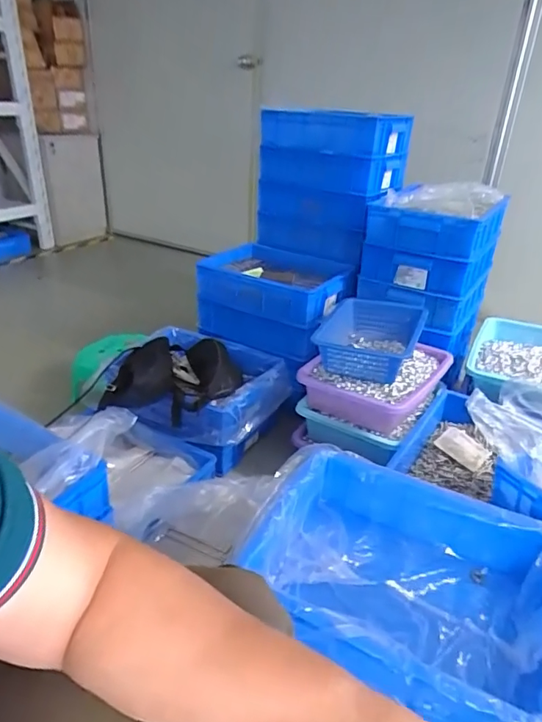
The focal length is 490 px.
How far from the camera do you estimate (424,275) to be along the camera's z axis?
1.297 metres

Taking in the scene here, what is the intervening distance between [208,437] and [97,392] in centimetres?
35.1

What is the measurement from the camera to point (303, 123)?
1560 millimetres

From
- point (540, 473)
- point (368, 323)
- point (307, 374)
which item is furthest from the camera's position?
point (368, 323)

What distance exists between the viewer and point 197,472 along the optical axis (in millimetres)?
1177

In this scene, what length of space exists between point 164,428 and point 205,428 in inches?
5.20

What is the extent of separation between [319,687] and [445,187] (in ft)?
4.594

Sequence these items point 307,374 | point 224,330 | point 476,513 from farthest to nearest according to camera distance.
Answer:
point 224,330 > point 307,374 > point 476,513

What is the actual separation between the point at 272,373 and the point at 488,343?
629mm

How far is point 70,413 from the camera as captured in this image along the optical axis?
1.303 meters

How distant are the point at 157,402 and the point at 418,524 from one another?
0.717m

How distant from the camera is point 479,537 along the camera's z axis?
779mm

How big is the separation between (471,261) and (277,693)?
1.140m

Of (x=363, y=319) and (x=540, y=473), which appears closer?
(x=540, y=473)

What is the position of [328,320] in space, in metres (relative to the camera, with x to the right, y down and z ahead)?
(0.164, -0.116, 1.394)

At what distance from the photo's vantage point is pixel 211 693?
0.295m

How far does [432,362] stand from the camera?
1259mm

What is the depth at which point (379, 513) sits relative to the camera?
85.6 centimetres

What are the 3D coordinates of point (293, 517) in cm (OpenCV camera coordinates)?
(3.6, 25.0, 78.3)

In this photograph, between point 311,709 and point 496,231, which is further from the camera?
point 496,231

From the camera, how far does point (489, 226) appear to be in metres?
1.243

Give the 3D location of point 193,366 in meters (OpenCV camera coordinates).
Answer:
(-0.220, 0.016, 1.393)

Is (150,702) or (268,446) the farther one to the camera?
(268,446)
